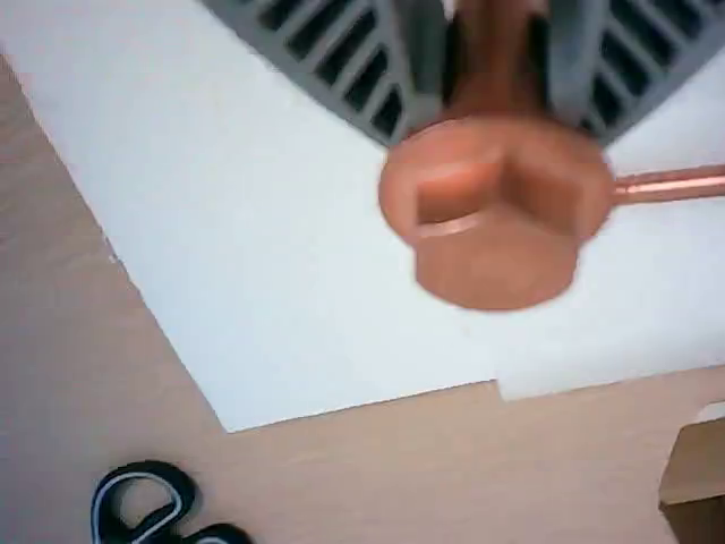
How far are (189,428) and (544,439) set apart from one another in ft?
0.62

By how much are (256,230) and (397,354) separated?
9.3 cm

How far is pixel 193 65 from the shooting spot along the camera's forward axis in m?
0.22

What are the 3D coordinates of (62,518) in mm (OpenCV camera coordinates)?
(-148, 121, 252)

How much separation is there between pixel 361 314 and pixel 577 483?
14.3cm

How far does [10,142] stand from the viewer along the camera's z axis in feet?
0.82

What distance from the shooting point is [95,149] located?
9.47 inches

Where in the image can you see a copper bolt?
(499,217)

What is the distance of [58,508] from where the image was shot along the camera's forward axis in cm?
25.4

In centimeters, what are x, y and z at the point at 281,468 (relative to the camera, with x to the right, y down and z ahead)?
(-4.4, 10.8, 28.2)

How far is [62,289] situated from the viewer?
10.76 inches

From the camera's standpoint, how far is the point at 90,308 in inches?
10.79

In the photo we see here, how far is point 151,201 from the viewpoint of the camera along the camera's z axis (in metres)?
0.25

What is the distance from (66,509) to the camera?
10.02 inches

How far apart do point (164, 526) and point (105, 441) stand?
0.179ft
